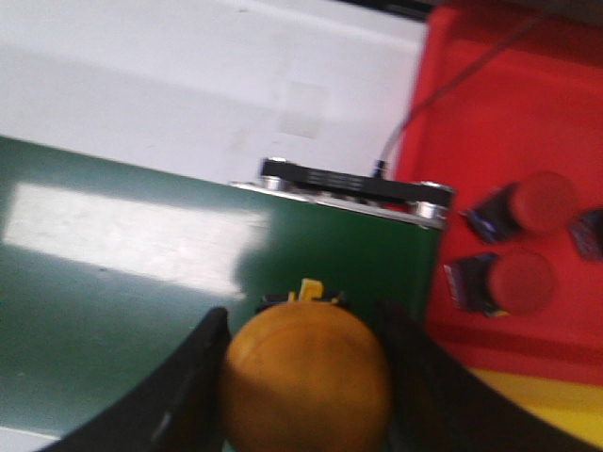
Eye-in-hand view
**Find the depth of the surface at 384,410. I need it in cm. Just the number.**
9.1

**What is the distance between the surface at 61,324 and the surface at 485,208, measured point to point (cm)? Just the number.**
25.9

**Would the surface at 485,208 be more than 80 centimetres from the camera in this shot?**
No.

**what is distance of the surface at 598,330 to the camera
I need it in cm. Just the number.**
33.0

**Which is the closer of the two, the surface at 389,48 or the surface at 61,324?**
surface at 61,324

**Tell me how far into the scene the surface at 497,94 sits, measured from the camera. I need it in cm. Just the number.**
35.4

